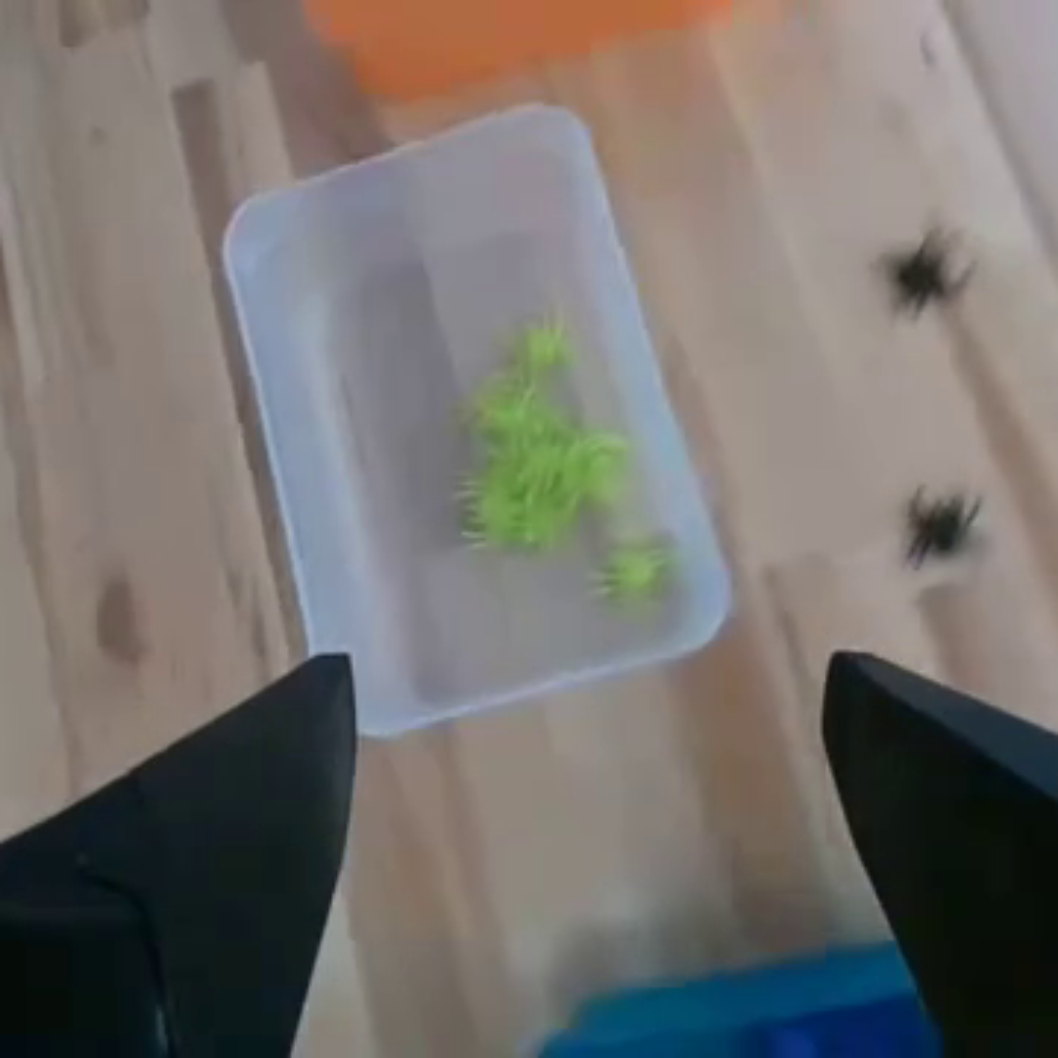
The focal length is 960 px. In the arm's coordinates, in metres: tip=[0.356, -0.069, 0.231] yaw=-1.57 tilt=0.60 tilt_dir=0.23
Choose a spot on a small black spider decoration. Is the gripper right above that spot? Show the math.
Small black spider decoration: at (938, 518)
Spot straight below the gripper: (651, 730)
Offset right in the picture ≈ 0.103 m
Offset up in the picture ≈ 0.073 m
Picture right, in the arm's axes = (cos(yaw), sin(yaw)) = (cos(-1.57), sin(-1.57)) = (0.001, -1.000)
Picture up, in the arm's axes = (-sin(yaw), cos(yaw)) = (1.000, 0.001)
Move = offset right × picture right + offset up × picture up = 0.103 × (0.001, -1.000) + 0.073 × (1.000, 0.001) = (0.073, -0.103) m
Target = tip + move = (0.356, -0.069) + (0.073, -0.103) = (0.429, -0.172) m
Distance to move = √(0.073² + (-0.103)²) = 0.126 m
Lined up (within 0.02 m)? 0.126 ≥ 0.02, so no
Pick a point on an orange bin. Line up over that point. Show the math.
Orange bin: at (421, 45)
Spot straight below the gripper: (651, 730)
Offset right in the picture ≈ -0.079 m
Offset up in the picture ≈ 0.256 m
Picture right, in the arm's axes = (cos(yaw), sin(yaw)) = (cos(-1.57), sin(-1.57)) = (0.001, -1.000)
Picture up, in the arm's axes = (-sin(yaw), cos(yaw)) = (1.000, 0.001)
Move = offset right × picture right + offset up × picture up = -0.079 × (0.001, -1.000) + 0.256 × (1.000, 0.001) = (0.256, 0.079) m
Target = tip + move = (0.356, -0.069) + (0.256, 0.079) = (0.612, 0.010) m
Distance to move = √(0.256² + 0.079²) = 0.268 m
Lined up before moving (within 0.02 m)? 0.268 ≥ 0.02, so no
